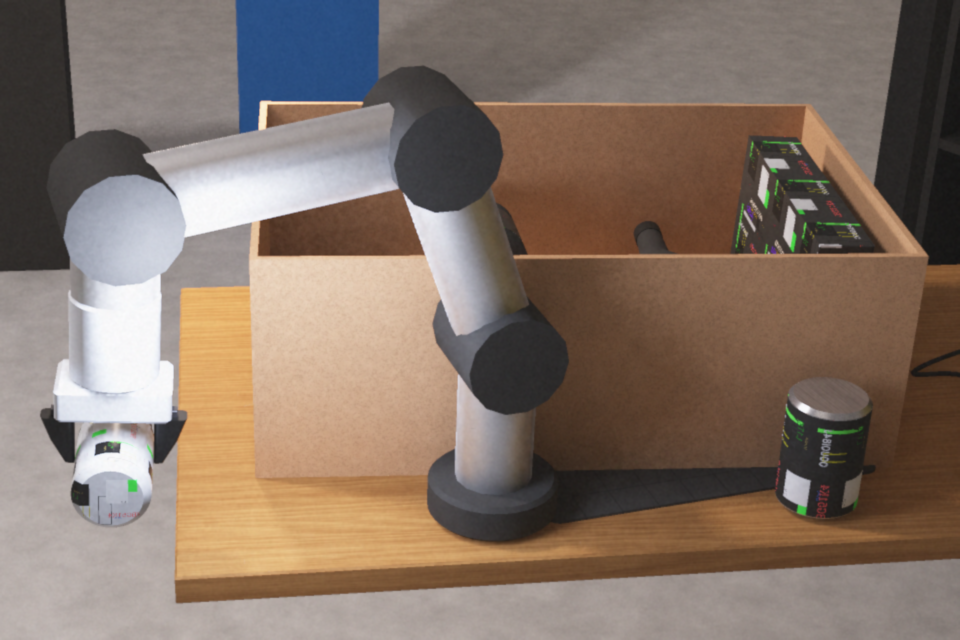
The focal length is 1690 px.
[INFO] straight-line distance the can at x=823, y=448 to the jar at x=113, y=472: 0.6 meters
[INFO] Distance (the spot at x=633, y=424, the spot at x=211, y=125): 3.0 meters
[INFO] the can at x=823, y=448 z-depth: 1.5 meters
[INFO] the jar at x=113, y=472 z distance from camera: 1.3 meters
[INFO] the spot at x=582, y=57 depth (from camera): 4.9 meters
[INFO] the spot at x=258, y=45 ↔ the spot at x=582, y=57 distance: 1.4 meters
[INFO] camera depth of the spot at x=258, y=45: 3.8 meters
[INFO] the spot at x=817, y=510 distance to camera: 1.5 meters
